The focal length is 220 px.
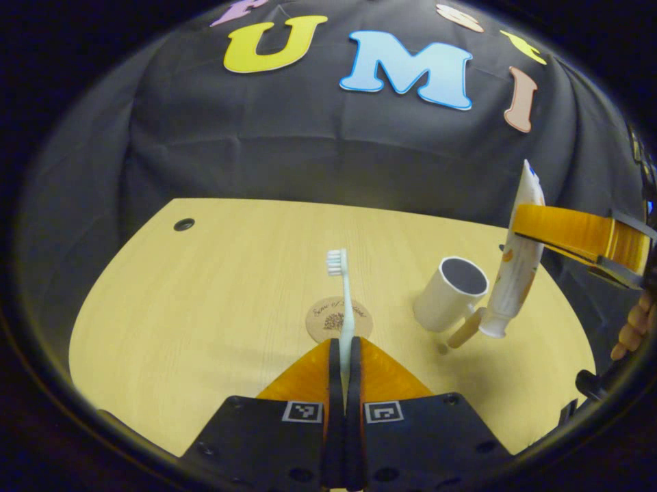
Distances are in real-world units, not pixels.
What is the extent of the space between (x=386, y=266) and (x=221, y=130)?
0.722 metres

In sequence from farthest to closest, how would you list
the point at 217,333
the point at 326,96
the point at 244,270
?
the point at 326,96
the point at 244,270
the point at 217,333

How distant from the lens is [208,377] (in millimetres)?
210

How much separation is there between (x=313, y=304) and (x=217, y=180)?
64.9 centimetres

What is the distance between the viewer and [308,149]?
2.107ft

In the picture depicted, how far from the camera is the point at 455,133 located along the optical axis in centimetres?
56.2

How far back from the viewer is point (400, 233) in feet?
1.824

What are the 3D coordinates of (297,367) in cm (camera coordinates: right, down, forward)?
(-1.7, 7.0, 9.5)

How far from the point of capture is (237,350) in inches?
10.08

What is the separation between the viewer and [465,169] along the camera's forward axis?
0.638 meters

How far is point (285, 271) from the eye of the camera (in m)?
0.401

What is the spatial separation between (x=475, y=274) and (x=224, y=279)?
1.391 feet

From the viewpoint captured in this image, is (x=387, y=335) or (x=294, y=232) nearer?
(x=387, y=335)

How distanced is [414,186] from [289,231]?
0.474 meters

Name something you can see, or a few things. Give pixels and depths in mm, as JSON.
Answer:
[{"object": "toothbrush", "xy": [349, 325], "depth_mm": 144}, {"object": "cup", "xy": [450, 292], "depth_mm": 250}]

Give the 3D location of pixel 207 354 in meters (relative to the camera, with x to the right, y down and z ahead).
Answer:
(-0.176, 0.172, 0.240)

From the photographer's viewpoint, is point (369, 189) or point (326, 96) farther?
point (369, 189)

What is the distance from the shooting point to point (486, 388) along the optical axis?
0.649ft
